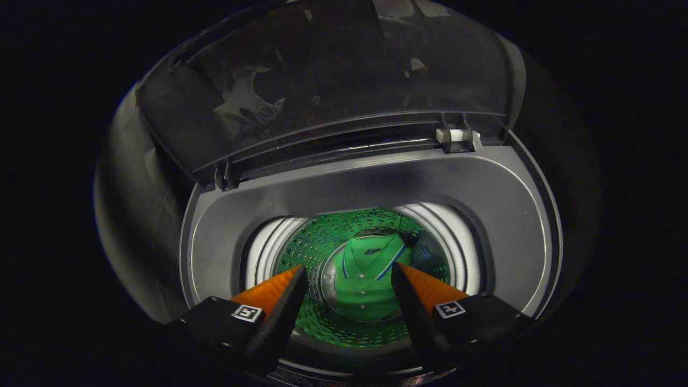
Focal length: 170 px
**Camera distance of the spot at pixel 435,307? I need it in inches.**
2.6in or so.

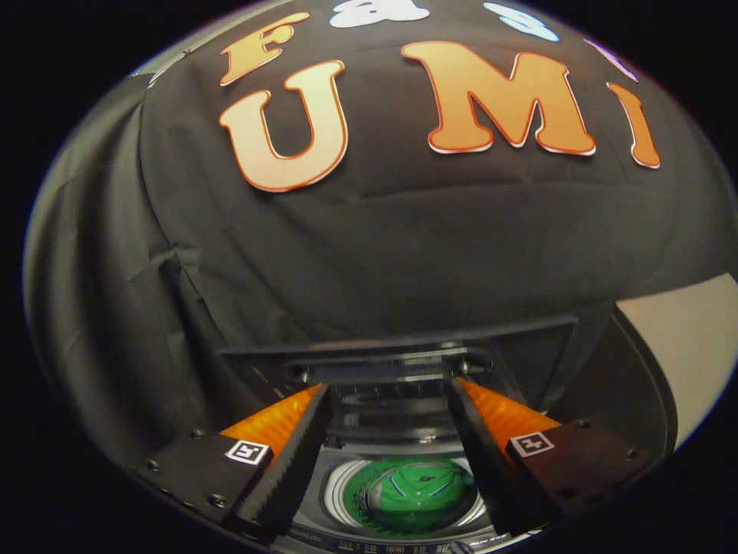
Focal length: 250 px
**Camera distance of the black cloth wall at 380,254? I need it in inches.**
22.5in or so.

